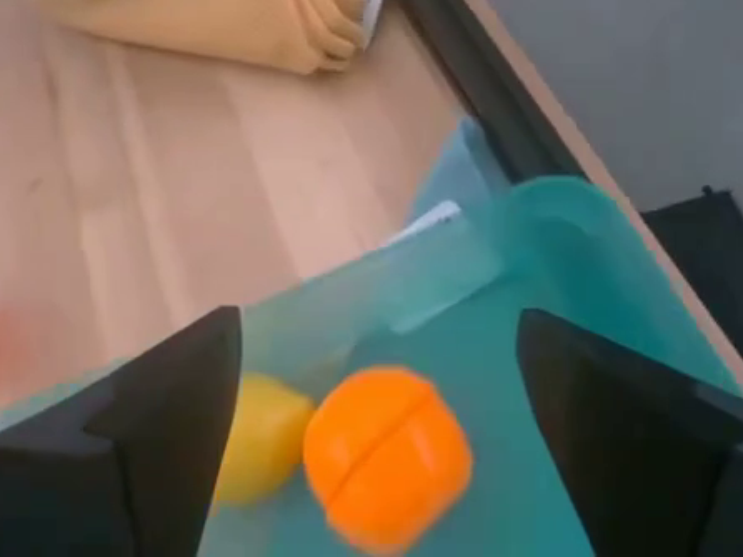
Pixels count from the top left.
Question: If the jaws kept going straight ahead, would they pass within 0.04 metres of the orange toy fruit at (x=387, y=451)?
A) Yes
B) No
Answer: B) No

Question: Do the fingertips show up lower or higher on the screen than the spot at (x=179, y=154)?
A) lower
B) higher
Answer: A) lower

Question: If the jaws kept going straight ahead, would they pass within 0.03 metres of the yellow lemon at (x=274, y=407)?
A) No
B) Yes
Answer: A) No

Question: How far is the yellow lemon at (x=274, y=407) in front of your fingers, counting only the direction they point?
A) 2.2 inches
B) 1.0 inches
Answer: A) 2.2 inches

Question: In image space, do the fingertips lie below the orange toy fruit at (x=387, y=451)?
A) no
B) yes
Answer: A) no

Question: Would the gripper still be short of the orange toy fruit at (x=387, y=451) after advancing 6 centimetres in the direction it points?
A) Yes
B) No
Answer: B) No

